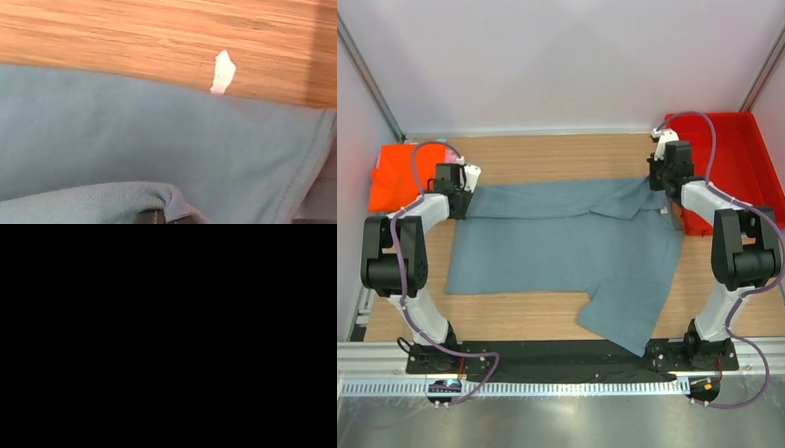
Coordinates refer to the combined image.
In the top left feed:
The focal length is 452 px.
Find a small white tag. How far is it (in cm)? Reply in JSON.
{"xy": [224, 70], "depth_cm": 22.8}
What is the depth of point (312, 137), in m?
0.215
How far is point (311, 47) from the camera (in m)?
0.229
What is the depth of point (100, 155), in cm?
22.3
